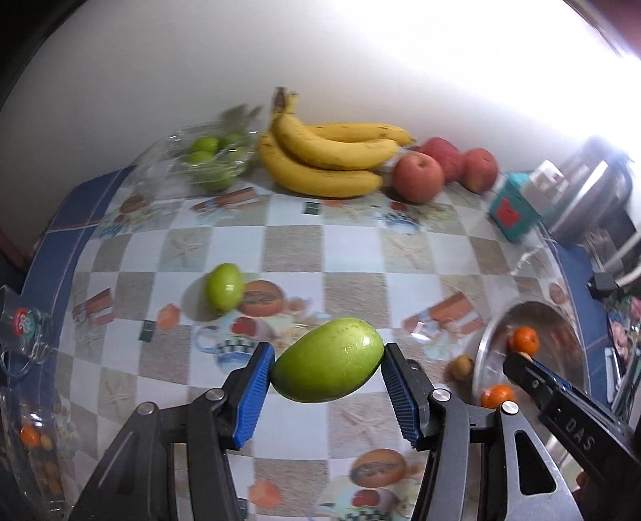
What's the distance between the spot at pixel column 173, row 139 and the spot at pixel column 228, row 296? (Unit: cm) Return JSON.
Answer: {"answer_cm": 32.9}
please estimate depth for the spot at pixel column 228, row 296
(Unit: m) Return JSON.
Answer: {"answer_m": 0.212}
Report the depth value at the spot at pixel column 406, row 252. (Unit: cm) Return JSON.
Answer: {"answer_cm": 27.8}
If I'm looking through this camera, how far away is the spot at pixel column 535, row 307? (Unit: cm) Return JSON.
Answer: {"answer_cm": 22.6}
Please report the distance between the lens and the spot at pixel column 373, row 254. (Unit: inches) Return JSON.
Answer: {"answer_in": 10.7}
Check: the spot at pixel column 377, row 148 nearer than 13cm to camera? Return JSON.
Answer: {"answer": false}
